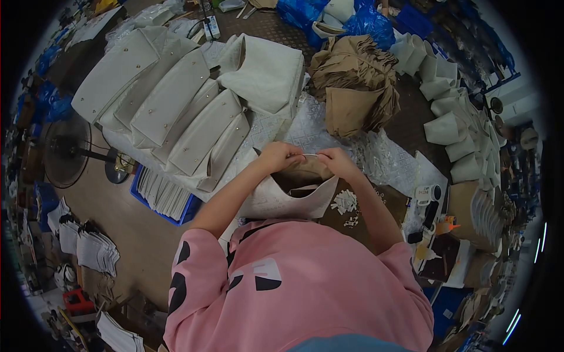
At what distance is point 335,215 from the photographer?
675 millimetres

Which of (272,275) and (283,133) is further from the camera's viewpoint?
(283,133)

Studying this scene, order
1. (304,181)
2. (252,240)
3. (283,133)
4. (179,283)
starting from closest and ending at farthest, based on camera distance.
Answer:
1. (179,283)
2. (252,240)
3. (304,181)
4. (283,133)

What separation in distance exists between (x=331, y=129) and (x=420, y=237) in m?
0.75

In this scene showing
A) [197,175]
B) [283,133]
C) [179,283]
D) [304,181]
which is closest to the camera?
[179,283]

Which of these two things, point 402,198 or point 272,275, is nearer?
point 272,275

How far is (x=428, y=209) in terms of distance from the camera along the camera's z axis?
2.353ft

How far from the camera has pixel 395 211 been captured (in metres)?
0.71

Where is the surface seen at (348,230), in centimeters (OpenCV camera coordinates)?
(28.5, 19.6, 67.7)

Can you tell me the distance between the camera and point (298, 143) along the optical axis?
68.9 cm

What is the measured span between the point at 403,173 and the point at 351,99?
0.51 m

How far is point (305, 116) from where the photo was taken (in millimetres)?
701

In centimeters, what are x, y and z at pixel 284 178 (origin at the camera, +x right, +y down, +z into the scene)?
(2.1, -1.0, 54.5)

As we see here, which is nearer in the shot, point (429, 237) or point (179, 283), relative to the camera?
point (179, 283)

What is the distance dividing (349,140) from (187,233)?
26.19 inches

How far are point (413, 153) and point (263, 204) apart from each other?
2.842 ft

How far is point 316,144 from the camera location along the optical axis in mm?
667

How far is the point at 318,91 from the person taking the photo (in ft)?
2.24

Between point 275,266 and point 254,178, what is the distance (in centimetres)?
23.8

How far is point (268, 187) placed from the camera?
44.9 cm

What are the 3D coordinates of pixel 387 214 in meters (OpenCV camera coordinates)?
(0.257, 0.077, 0.362)

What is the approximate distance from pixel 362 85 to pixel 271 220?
574mm

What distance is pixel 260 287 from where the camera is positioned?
215 mm
